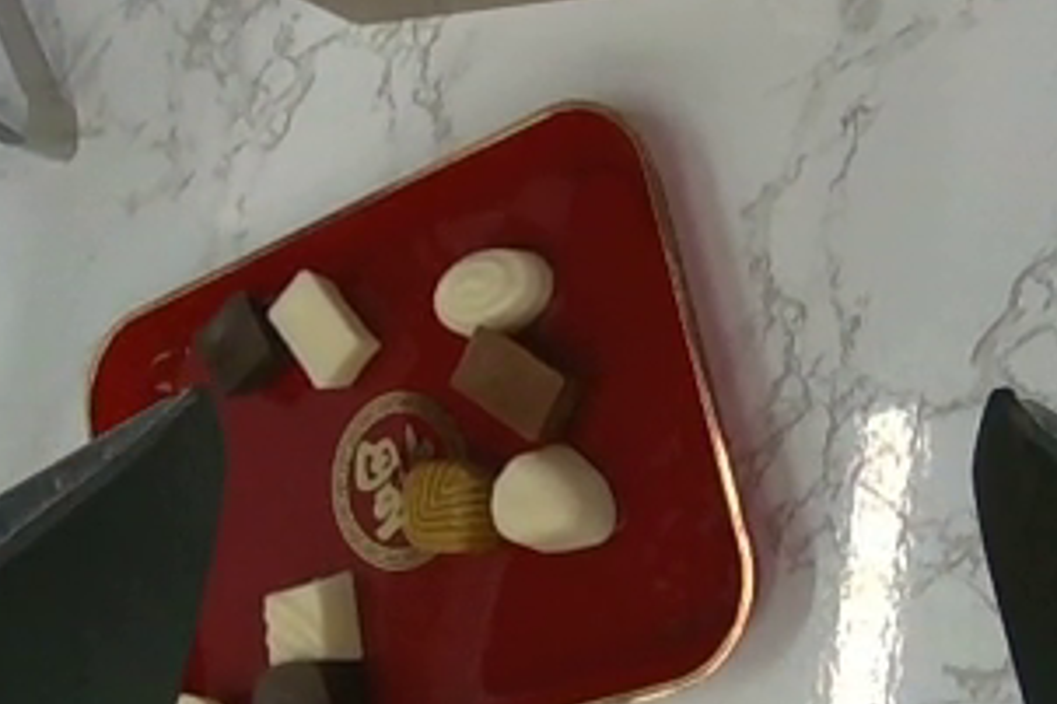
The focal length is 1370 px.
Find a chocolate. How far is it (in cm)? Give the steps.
Position in the image: (502, 376)
Edge pixels: (465, 351), (565, 422)
Span in pixels = √((565 - 465)² + (422 - 351)²) = 123 px
Real span ≈ 3.7 cm
Distance from the camera = focal length × real span / span in pixels = 1370 × 3.7 / 123 = 41.2 cm
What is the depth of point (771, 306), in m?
0.377
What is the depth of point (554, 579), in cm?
39.4
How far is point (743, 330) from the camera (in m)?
0.380
